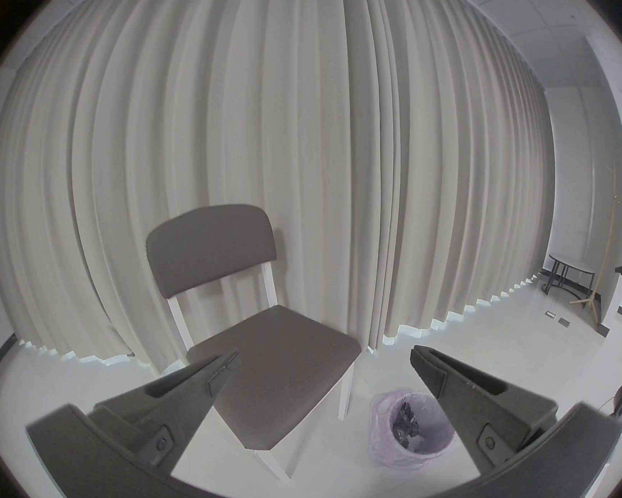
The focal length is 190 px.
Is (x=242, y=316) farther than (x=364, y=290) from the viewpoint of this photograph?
No

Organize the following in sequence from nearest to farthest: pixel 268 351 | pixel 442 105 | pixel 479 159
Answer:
pixel 268 351 → pixel 442 105 → pixel 479 159

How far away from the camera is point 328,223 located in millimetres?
760

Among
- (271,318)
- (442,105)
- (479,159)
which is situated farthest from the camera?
(479,159)

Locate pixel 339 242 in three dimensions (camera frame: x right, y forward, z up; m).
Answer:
(0.120, 0.764, 0.027)

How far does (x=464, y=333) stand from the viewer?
959 mm

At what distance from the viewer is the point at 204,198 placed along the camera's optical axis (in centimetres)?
64.5

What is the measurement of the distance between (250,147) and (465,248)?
1.30 metres

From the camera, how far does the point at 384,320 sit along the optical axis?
898mm

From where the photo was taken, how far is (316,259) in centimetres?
79.6

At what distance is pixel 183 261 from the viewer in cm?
43.0

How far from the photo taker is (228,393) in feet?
1.03

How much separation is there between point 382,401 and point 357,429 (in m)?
0.23

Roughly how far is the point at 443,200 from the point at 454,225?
0.669 ft

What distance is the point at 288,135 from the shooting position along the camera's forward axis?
0.61 metres

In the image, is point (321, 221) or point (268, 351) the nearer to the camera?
point (268, 351)

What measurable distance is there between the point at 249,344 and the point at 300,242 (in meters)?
0.40

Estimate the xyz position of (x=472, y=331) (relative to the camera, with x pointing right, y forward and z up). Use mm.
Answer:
(1130, 949, -570)

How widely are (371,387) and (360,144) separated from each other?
109.0 centimetres

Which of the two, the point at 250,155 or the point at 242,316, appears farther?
the point at 242,316

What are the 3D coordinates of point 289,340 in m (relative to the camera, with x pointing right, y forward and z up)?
(-0.062, 0.491, -0.258)

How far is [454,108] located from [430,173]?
408 mm

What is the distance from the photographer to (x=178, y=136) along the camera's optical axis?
0.52 metres
